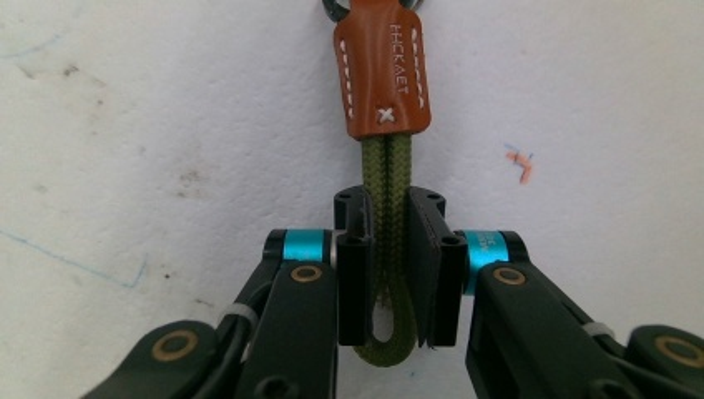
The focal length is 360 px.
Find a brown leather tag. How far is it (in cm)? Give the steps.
Pixel: (377, 32)
Opposite edges: (340, 71), (424, 62)
Size in pixels = sqrt((424 - 340)^2 + (71 - 62)^2) = 84 px
Actual size: about 2.0 cm
Depth = focal length * actual size / size in pixels = 360 * 2.0 / 84 = 8.6 cm
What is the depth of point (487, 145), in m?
0.12
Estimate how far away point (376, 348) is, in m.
0.10
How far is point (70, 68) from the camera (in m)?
0.12
